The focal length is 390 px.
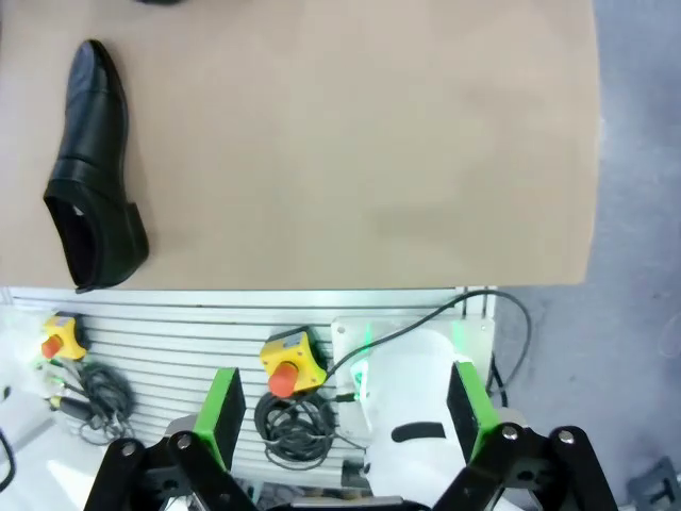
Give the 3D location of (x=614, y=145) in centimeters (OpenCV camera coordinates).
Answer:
(96.1, -41.1, 106.8)

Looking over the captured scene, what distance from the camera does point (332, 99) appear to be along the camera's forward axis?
33.2cm

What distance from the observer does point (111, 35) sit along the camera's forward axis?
12.67 inches

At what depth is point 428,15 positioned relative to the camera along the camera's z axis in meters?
0.291

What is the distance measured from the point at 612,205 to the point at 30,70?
5.273ft

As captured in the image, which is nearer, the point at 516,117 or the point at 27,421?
the point at 516,117

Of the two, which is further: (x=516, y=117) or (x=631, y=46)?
(x=631, y=46)

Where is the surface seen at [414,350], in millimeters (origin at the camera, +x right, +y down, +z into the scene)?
(103, 120, 515)

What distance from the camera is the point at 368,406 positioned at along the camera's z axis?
497 millimetres

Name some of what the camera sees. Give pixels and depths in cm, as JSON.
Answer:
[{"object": "emergency-stop button", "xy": [285, 367], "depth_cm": 52.9}]

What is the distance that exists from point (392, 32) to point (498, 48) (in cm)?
9.8

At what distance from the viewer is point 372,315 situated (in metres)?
0.559

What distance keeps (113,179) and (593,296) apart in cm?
155.6

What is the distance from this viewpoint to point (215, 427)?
100 mm

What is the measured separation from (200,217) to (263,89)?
0.148m

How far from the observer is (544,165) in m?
0.328

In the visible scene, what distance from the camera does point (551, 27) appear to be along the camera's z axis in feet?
0.904

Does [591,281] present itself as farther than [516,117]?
Yes
